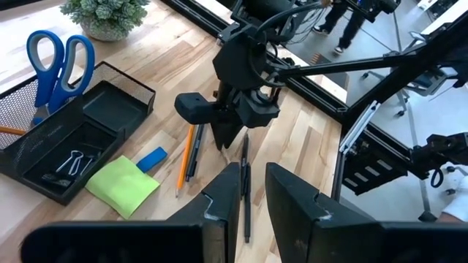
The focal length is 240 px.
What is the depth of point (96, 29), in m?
0.438
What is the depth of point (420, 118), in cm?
293.2
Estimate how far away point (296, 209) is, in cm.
6.7
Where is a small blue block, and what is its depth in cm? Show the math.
Position in the image: (152, 158)
Opposite edges: (139, 169), (164, 150)
Apparent size = √((164 − 139)² + (169 − 150)²) = 31 px
Physical size ≈ 4.9 cm
Distance = focal length × physical size / apparent size = 240 × 4.9 / 31 = 37.9 cm
